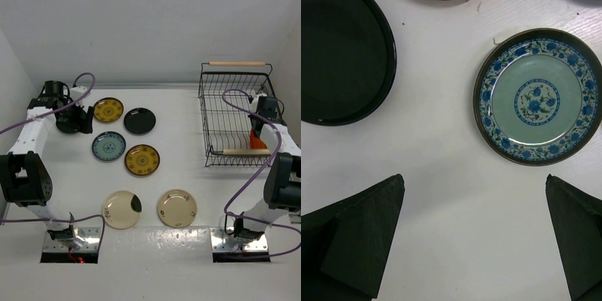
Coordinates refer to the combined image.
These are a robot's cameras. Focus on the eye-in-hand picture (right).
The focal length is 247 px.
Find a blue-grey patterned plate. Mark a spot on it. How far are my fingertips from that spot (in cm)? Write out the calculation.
Where the fingertips would meet: at (474, 181), depth ≈ 14.9 cm
Blue-grey patterned plate: at (539, 96), depth ≈ 28.4 cm
Ahead = object depth - fingertip depth = 28.4 - 14.9 = 13.5 cm
Right of the fingertips ≈ 6.9 cm
Down from the fingertips ≈ -8.1 cm
Total distance = √(ahead² + right² + down²) = √(13.5² + 6.9² + (-8.1)²) = 17.2 cm
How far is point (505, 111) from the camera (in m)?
0.28
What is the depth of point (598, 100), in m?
0.28
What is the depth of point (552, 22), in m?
0.27
